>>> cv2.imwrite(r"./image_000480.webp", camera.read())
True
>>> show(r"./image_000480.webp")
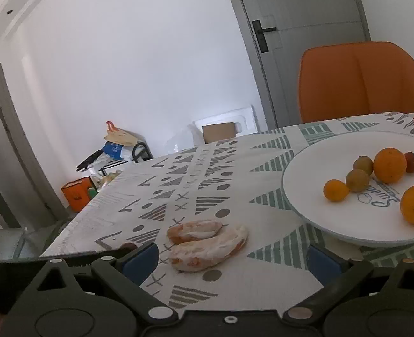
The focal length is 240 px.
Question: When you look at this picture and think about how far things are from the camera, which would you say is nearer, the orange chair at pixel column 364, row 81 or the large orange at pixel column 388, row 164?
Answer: The large orange.

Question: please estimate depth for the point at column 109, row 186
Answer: 21.9 inches.

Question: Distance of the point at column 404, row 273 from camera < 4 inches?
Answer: Yes.

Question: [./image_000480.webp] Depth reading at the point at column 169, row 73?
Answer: 67.4 inches.

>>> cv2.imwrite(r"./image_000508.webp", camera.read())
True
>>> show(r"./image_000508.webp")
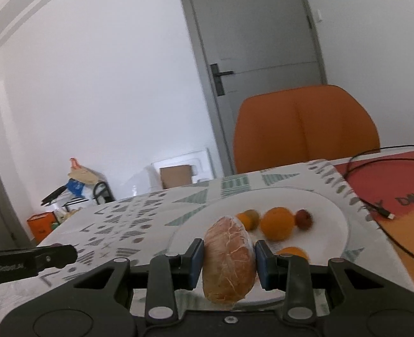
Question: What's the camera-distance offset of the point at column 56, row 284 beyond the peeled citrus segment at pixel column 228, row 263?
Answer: 7.3 inches.

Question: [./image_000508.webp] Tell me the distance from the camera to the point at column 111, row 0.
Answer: 58.7 inches.

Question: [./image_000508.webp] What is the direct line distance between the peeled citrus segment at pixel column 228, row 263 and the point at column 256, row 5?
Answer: 71.3 inches.

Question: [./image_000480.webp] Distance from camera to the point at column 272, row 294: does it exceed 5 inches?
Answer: Yes.

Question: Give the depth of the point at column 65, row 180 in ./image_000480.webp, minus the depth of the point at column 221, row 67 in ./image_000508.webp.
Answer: 36.2 inches.

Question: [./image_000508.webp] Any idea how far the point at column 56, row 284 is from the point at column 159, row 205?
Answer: 10.5 inches.

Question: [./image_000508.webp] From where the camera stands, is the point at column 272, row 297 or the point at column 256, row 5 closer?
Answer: The point at column 272, row 297.

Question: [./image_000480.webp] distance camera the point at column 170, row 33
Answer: 61.3 inches.

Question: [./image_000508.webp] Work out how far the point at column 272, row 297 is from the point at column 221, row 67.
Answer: 64.6 inches.

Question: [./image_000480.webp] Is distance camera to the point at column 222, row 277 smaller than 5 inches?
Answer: No.

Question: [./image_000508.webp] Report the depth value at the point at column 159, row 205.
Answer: 19.3 inches.

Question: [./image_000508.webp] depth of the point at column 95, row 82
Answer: 68.2 inches.

